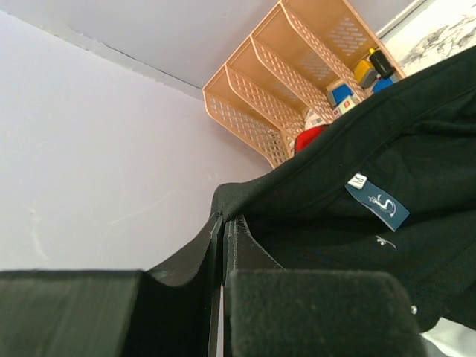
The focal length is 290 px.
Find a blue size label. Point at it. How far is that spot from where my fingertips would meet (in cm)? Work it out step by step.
Where the fingertips would meet: pixel (226, 218), depth ~ 14.9 cm
Blue size label: pixel (375, 204), depth ~ 19.5 cm
Ahead = object depth - fingertip depth = 19.5 - 14.9 = 4.6 cm
Right of the fingertips ~ 9.8 cm
Down from the fingertips ~ -0.3 cm
Straight-line distance = sqrt(ahead**2 + right**2 + down**2) = sqrt(4.6**2 + 9.8**2 + (-0.3)**2) = 10.8 cm
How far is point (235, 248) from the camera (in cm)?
9.5
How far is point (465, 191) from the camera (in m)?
0.194
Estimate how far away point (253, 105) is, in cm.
60.7
